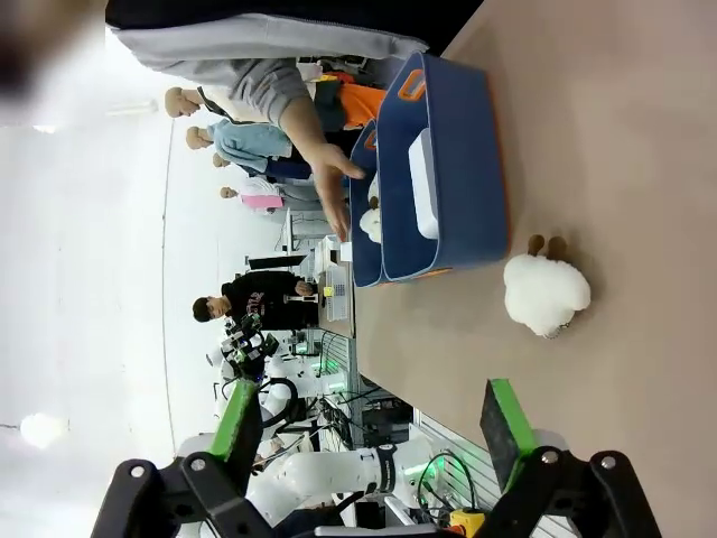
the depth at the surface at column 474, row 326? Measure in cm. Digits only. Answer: 52.6
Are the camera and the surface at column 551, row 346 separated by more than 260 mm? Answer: yes
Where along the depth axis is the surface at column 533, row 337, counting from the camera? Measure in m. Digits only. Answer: 0.398
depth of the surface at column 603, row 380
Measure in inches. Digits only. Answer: 11.7
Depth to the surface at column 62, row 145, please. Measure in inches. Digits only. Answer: 142.9
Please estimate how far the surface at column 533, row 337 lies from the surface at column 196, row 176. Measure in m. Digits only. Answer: 4.604
